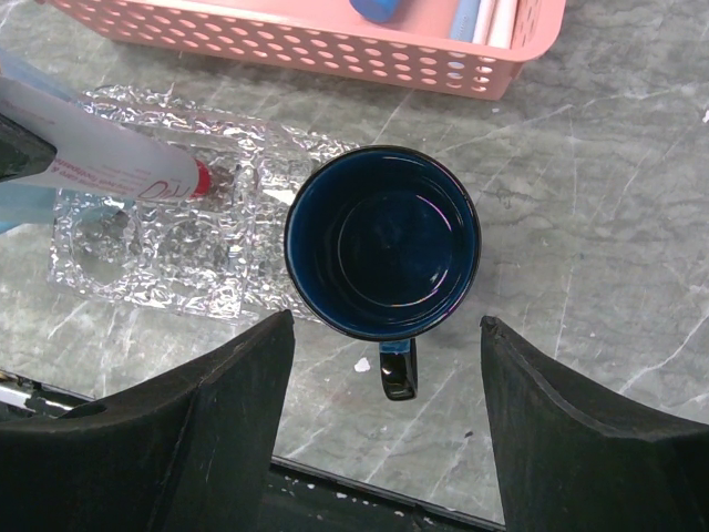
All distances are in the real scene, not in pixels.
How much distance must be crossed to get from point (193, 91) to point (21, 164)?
171 mm

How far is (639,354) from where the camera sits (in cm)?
27.9

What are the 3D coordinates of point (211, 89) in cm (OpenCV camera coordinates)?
(-9.4, -11.7, 32.6)

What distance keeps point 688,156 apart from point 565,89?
86 mm

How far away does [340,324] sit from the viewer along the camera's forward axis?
22.2cm

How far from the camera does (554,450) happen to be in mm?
72

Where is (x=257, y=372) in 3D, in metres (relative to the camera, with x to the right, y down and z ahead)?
(-0.023, 0.025, 0.117)

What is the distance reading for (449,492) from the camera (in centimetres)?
29.8

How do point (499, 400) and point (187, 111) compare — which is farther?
point (187, 111)

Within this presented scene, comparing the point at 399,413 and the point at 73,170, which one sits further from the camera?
the point at 399,413

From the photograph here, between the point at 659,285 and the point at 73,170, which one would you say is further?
the point at 659,285

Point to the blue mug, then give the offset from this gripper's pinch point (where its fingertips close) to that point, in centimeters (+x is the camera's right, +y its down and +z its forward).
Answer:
(382, 242), offset (0.9, -3.2, 14.5)

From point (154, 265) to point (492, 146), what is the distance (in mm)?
233

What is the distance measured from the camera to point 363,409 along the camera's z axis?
30.8 cm

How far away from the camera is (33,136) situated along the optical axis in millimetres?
177

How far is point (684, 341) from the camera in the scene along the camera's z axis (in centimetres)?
27.5

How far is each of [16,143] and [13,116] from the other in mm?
12

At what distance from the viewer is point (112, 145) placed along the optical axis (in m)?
0.217
